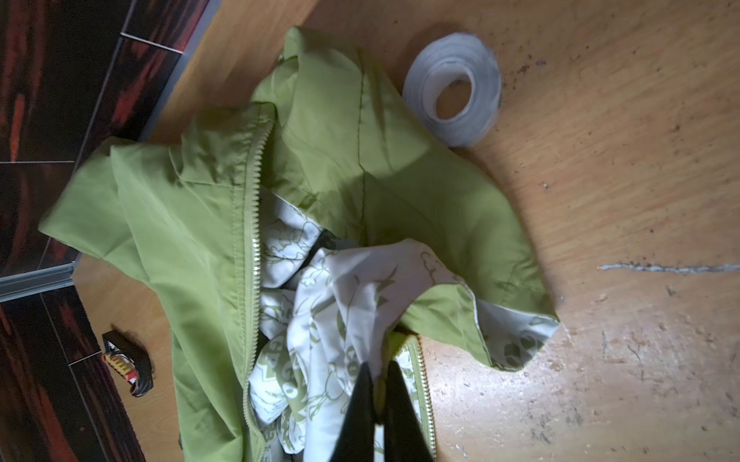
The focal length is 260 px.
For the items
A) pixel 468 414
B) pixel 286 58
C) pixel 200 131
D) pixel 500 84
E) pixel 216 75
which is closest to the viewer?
pixel 500 84

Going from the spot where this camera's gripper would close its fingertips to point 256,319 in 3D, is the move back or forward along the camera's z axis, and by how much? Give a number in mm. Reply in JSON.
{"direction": "forward", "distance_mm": 99}

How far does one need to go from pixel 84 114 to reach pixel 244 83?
240 millimetres

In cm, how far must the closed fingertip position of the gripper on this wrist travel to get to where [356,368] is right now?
0.8

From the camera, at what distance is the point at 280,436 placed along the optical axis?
0.241 m

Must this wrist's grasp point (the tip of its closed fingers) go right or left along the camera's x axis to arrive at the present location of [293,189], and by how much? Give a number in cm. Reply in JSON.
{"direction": "left", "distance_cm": 6.1}

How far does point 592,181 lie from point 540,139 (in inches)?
1.37

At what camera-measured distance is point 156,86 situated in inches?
12.98

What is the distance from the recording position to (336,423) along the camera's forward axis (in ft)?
0.396

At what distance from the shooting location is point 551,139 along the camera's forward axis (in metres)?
0.148

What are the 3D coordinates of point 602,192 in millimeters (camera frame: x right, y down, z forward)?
(124, -19, 142)

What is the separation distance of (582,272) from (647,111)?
0.084 meters

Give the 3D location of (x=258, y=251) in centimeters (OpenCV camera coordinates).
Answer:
(-8.2, 1.5, 17.8)

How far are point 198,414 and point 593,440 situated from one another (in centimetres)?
35.6

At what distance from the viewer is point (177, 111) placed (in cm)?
30.5

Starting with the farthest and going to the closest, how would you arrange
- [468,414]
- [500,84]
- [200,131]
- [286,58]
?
[468,414] > [200,131] > [286,58] > [500,84]

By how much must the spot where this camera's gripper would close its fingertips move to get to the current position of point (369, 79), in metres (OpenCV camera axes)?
(-0.003, -0.125, 0.042)

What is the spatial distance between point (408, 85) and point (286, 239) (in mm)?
133

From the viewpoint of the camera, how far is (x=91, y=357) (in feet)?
2.066

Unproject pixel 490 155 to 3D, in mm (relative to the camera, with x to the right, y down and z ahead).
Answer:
(72, -43, 163)

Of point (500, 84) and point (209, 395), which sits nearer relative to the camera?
point (500, 84)

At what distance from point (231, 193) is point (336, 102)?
0.091 metres

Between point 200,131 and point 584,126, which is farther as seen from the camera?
point 200,131

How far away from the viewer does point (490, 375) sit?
0.616ft

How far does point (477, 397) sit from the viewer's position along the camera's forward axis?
195mm

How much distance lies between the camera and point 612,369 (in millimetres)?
154

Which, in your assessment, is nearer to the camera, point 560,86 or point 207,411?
point 560,86
